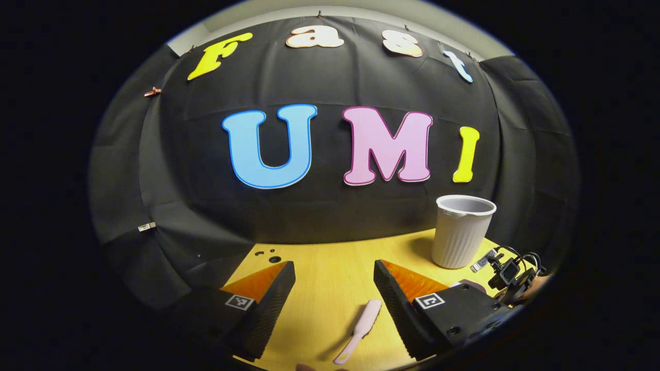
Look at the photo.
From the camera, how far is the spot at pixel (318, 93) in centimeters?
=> 45.9cm.
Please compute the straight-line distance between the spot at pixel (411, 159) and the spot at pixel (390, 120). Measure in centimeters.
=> 17.5cm.
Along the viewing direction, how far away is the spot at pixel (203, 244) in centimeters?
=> 55.8cm.
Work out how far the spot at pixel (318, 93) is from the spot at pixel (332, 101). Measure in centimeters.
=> 5.6cm.
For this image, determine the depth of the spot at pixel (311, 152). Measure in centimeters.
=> 51.5cm.
